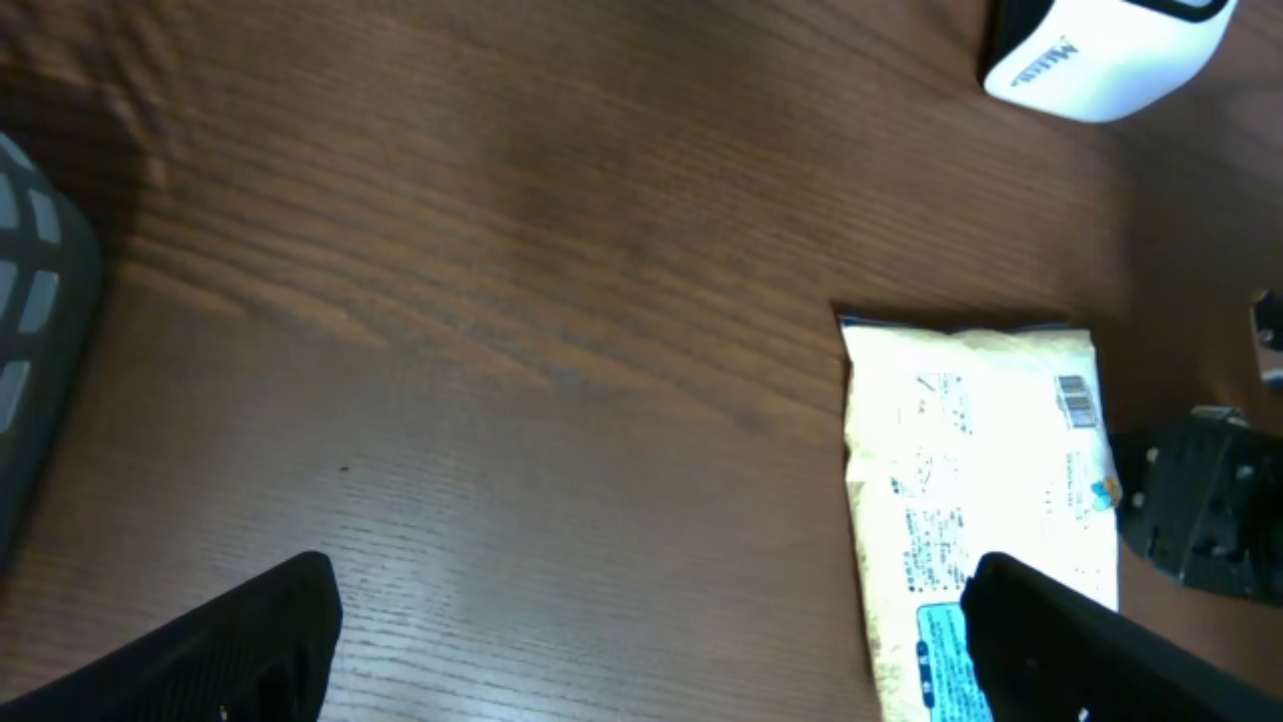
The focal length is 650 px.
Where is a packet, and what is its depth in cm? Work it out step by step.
Position in the image: (983, 478)
Opposite edges: (852, 520), (1113, 515)
Span in pixels = sqrt((1113 - 852)**2 + (520 - 515)**2) = 261 px
Physical span ~ 11.6 cm
Distance from the camera = focal length * physical span / span in pixels = 650 * 11.6 / 261 = 28.9 cm
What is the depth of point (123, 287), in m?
0.262
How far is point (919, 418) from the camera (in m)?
0.300
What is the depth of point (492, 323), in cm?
29.2
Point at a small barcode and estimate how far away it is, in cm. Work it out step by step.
Position in the image: (1075, 394)
Opposite edges: (1069, 375), (1082, 427)
Span in pixels = sqrt((1082 - 1069)**2 + (427 - 375)**2) = 54 px
Physical span ~ 2.5 cm
Distance from the camera = focal length * physical span / span in pixels = 650 * 2.5 / 54 = 30.1 cm
